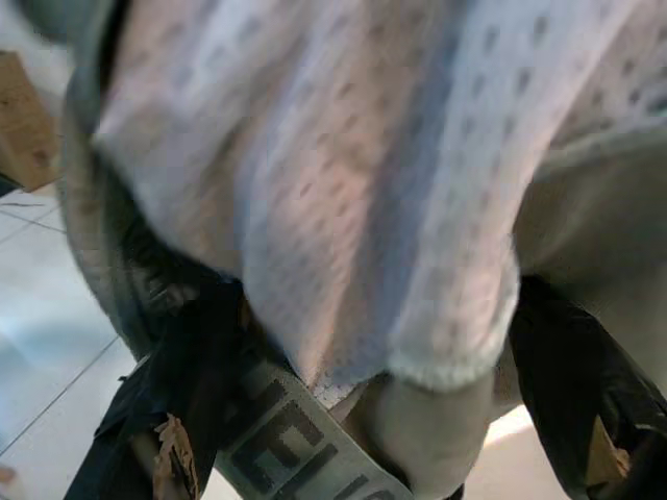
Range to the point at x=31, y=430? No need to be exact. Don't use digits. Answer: eighty-five centimetres
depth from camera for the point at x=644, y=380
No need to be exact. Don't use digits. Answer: seven centimetres
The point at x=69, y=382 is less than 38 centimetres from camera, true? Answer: no
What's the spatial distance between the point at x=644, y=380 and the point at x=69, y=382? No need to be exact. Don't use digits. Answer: one hundred eight centimetres
